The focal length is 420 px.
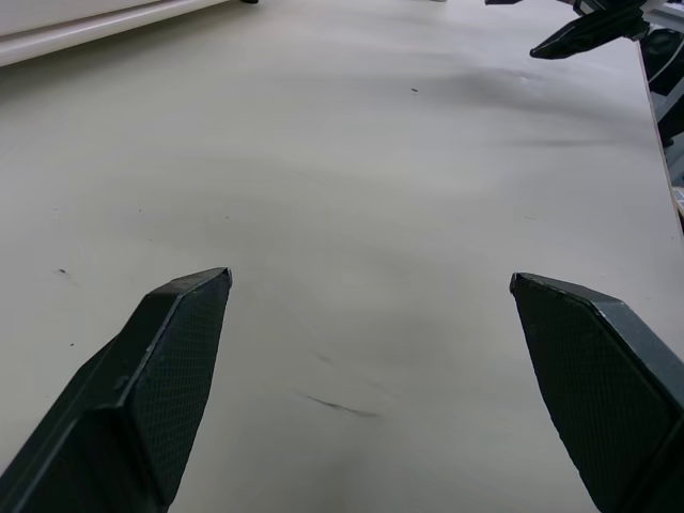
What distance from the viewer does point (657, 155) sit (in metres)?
0.265

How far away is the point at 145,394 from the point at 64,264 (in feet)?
0.325

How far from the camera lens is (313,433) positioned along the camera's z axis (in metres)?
0.106

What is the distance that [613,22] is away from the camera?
29.1 centimetres

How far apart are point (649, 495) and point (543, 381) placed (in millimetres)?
28

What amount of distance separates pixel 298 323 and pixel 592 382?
82 mm

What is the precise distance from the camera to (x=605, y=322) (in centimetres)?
7.0

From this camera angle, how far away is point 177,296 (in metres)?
0.074

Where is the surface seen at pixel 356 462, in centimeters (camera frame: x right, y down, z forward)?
(0.3, 5.0, 10.3)

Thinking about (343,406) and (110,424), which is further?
(343,406)

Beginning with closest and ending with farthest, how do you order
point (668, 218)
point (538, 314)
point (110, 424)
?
point (110, 424)
point (538, 314)
point (668, 218)

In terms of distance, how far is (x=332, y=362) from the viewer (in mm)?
123

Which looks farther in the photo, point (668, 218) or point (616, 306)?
point (668, 218)

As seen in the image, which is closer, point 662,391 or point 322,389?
point 662,391

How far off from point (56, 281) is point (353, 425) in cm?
10.2

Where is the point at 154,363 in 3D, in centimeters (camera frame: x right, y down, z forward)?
(-2.8, 1.6, 6.3)

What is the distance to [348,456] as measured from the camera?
0.339ft

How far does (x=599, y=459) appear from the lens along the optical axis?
0.224 ft

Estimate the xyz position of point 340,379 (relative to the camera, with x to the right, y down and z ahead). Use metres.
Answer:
(-0.001, 0.035, 0.120)

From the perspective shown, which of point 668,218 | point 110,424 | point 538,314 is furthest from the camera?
point 668,218

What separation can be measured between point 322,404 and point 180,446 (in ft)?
0.159

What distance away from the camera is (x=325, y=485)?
0.315 feet
